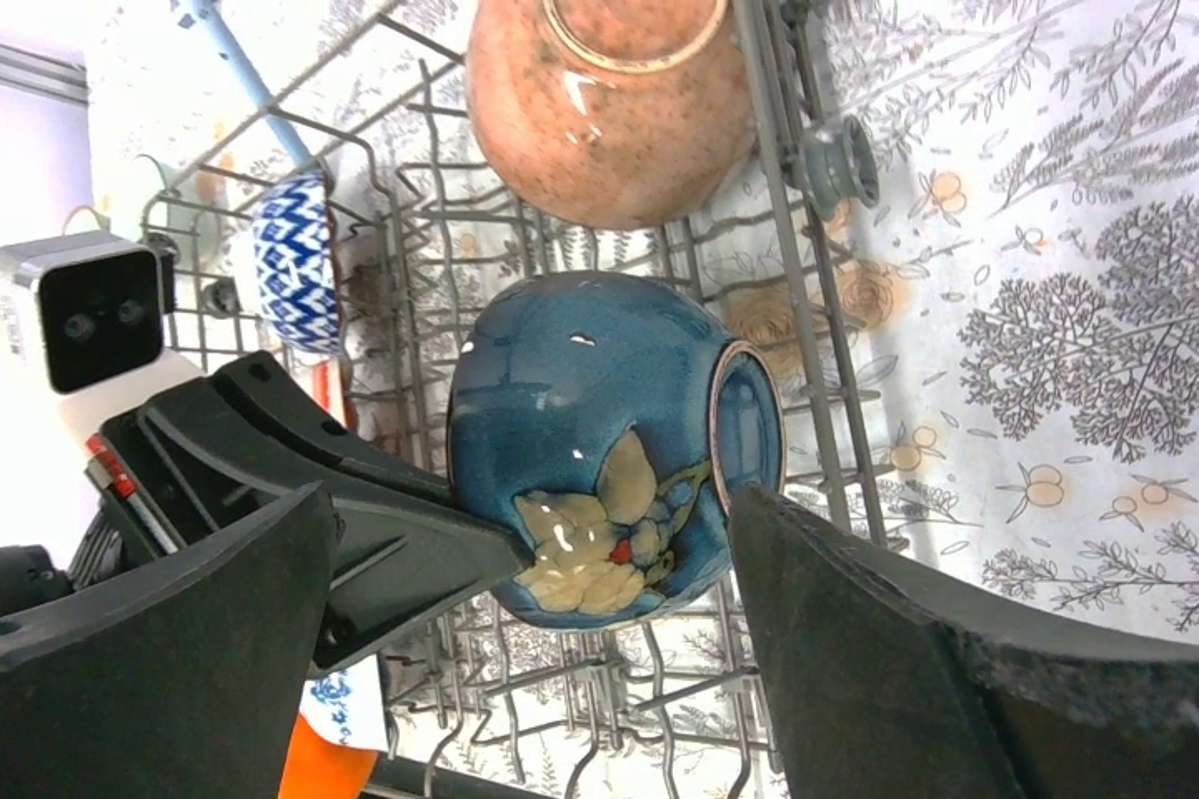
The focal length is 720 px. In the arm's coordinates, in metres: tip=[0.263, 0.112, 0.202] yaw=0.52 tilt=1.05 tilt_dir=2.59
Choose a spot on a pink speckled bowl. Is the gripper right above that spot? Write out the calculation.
Pink speckled bowl: at (605, 110)
Where the gripper would land: (670, 474)
Gap right in the picture ≈ -0.049 m
Gap up in the picture ≈ 0.124 m
Picture right, in the arm's axes = (cos(yaw), sin(yaw)) = (cos(0.52), sin(0.52)) = (0.868, 0.497)
Picture up, in the arm's axes = (-sin(yaw), cos(yaw)) = (-0.497, 0.868)
Move = gap right · picture right + gap up · picture up = -0.049 · (0.868, 0.497) + 0.124 · (-0.497, 0.868) = (-0.104, 0.083) m
Target = tip + move = (0.263, 0.112) + (-0.104, 0.083) = (0.159, 0.195) m
Length of the move = √((-0.104)² + 0.083²) = 0.133 m
Lined up (within 0.02 m)? 0.133 ≥ 0.02, so no
